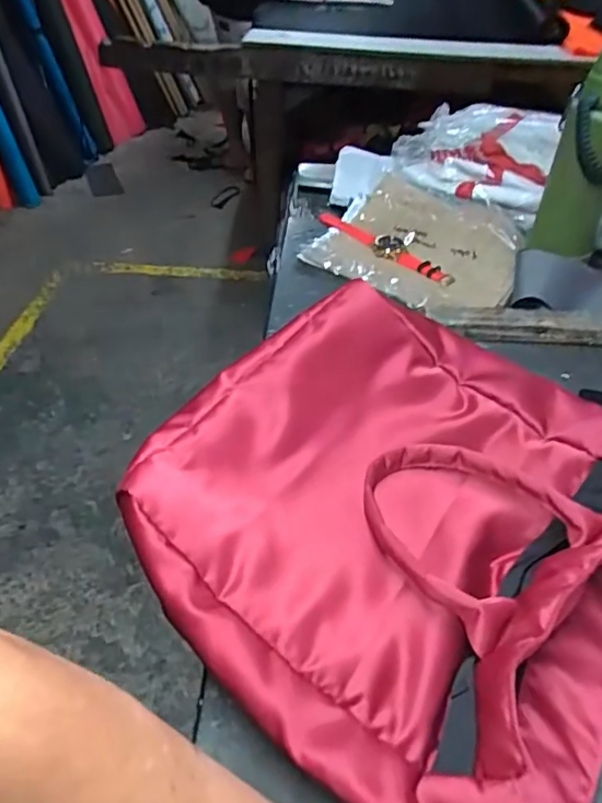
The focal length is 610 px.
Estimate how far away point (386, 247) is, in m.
0.974
